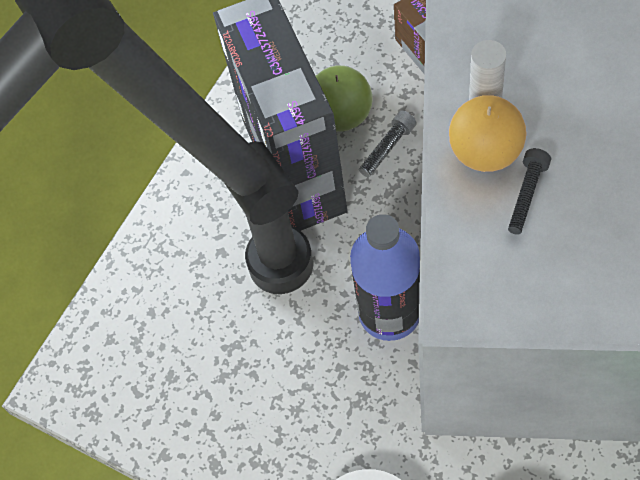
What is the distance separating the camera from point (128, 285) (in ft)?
4.07

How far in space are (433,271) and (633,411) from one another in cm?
24.3

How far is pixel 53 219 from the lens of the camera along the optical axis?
236.3 cm

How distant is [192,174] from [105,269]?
14.7cm

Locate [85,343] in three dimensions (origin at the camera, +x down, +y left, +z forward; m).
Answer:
(0.110, 0.249, 1.214)

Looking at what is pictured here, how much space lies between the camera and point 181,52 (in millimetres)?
2526

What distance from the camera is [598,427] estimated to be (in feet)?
3.55

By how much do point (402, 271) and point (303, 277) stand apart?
17.2 cm

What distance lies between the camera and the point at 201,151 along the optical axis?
37.29 inches

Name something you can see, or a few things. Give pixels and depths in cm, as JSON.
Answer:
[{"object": "box", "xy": [284, 105], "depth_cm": 108.8}, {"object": "bolt", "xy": [534, 168], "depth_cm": 97.1}]

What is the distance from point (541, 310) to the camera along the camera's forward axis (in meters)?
0.93

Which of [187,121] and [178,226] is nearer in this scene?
[187,121]

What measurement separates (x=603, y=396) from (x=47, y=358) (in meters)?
0.57

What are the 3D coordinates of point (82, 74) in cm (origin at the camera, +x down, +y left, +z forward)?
(-36.5, 52.3, 252.4)

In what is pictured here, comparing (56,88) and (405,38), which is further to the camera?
(56,88)

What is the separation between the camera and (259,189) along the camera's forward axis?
1.04 meters

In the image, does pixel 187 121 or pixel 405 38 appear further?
pixel 405 38

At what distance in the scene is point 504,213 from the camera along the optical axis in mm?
972
